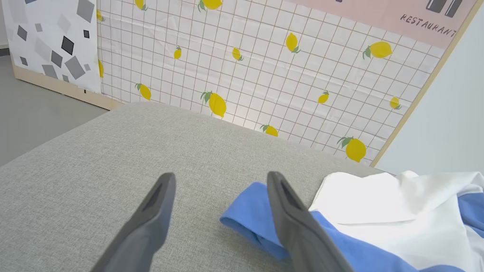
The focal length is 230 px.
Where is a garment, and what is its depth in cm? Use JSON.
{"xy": [384, 224], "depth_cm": 27.9}
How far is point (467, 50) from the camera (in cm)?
74.1
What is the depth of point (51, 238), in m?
0.198
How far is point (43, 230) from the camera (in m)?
0.203
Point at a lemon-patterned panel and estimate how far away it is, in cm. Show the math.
Location: (241, 71)
Edges: (98, 24), (412, 104)
Size in the image = sqrt((412 - 98)**2 + (104 - 24)**2) = 324 px
Real size ~ 122.3 cm
Distance from the camera = focal length * real size / size in the image = 230 * 122.3 / 324 = 86.8 cm
